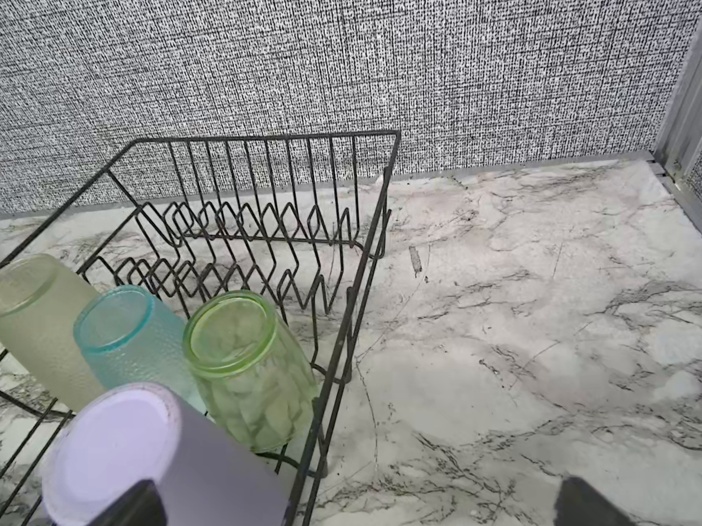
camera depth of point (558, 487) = 26.8 cm
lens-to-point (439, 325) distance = 37.6 cm
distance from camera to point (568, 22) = 45.9 cm
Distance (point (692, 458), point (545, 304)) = 14.8 cm
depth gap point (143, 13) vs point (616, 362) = 17.4 cm
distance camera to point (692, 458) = 26.7 cm
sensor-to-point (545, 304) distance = 37.2 cm
